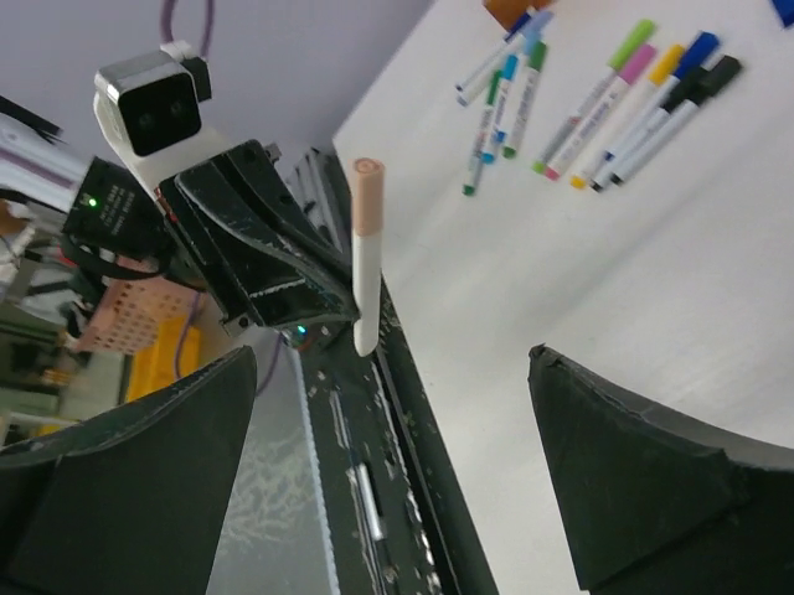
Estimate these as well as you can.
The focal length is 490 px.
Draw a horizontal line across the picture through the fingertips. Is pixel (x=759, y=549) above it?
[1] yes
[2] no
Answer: [2] no
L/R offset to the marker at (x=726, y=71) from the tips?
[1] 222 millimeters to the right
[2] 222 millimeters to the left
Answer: [1] 222 millimeters to the right
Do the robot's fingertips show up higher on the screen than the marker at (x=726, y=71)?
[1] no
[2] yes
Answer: [1] no
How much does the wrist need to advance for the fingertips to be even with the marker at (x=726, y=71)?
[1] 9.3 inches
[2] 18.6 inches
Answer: [1] 9.3 inches
